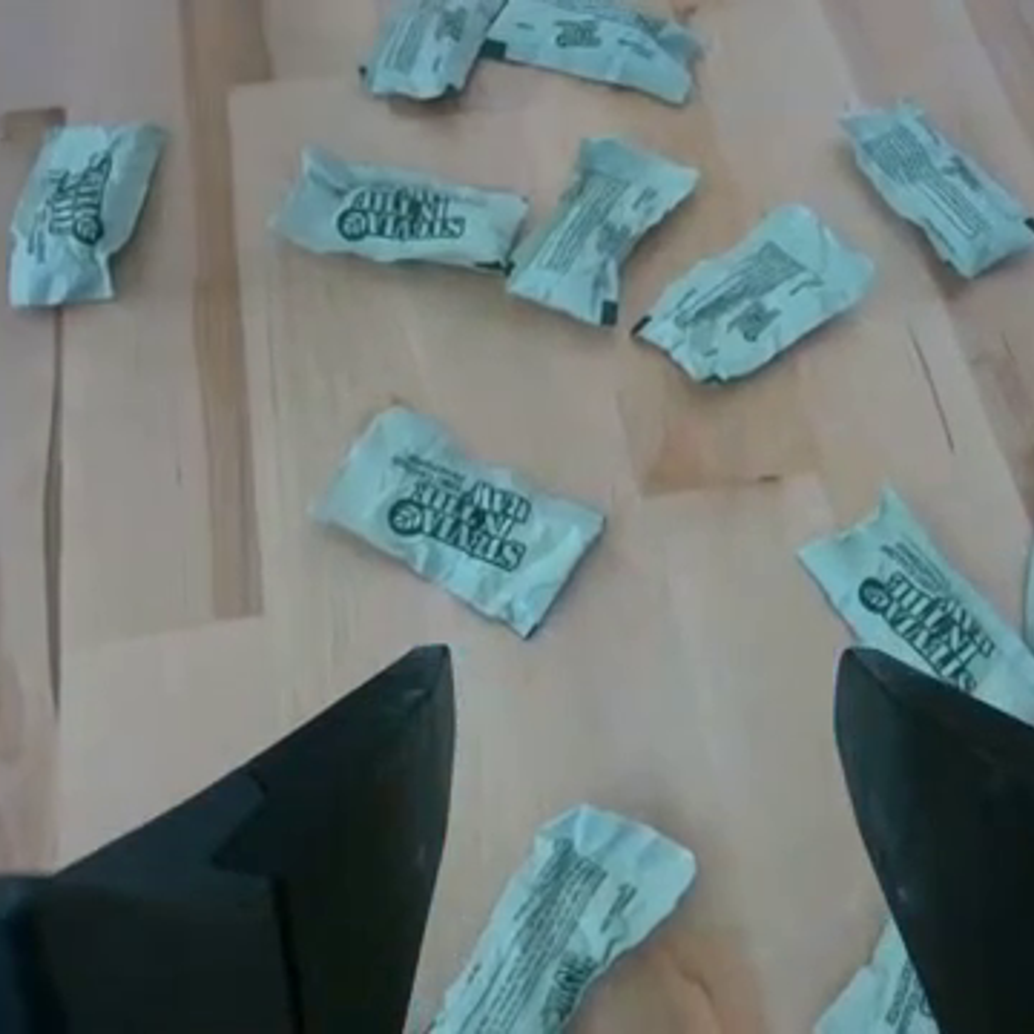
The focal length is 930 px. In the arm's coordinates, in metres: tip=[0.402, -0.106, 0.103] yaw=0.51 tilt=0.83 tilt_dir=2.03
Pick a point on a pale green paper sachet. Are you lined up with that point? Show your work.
Pale green paper sachet: pixel (604, 877)
Where the gripper would land if lowered straight down: (594, 818)
Gap right in the picture ≈ 0.002 m
Gap up in the picture ≈ -0.011 m
Picture right, in the arm's axes = (cos(yaw), sin(yaw)) = (cos(0.51), sin(0.51)) = (0.873, 0.488)
Picture up, in the arm's axes = (-sin(yaw), cos(yaw)) = (-0.488, 0.873)
Move = gap right × picture right + gap up × picture up = 0.002 × (0.873, 0.488) + (-0.011) × (-0.488, 0.873) = (0.007, -0.009) m
Goal = tip + move = (0.402, -0.106) + (0.007, -0.009) = (0.409, -0.115) m
Distance to move = √(0.007² + (-0.009)²) = 0.011 m
Lined up (within 0.02 m)? 0.011 < 0.02, so yes
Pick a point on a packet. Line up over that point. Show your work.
Packet: pixel (759, 297)
Where the gripper would land if lowered straight down: (594, 818)
Gap right in the picture ≈ 0.043 m
Gap up in the picture ≈ 0.126 m
Picture right, in the arm's axes = (cos(yaw), sin(yaw)) = (cos(0.51), sin(0.51)) = (0.873, 0.488)
Picture up, in the arm's axes = (-sin(yaw), cos(yaw)) = (-0.488, 0.873)
Move = gap right × picture right + gap up × picture up = 0.043 × (0.873, 0.488) + 0.126 × (-0.488, 0.873) = (-0.024, 0.131) m
Goal = tip + move = (0.402, -0.106) + (-0.024, 0.131) = (0.378, 0.025) m
Distance to move = √((-0.024)² + 0.131²) = 0.133 m
Lined up already (within 0.02 m)? 0.133 ≥ 0.02, so no
